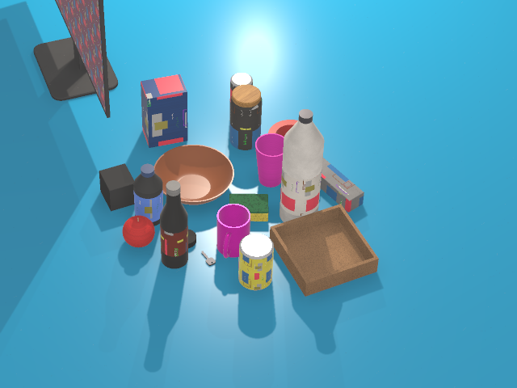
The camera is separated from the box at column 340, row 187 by 3.3 meters.
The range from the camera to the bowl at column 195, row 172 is 3.3 meters.
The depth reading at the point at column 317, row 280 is 3.1 meters.
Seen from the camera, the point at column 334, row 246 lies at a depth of 3.2 meters.
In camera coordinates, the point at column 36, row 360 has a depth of 3.0 meters.
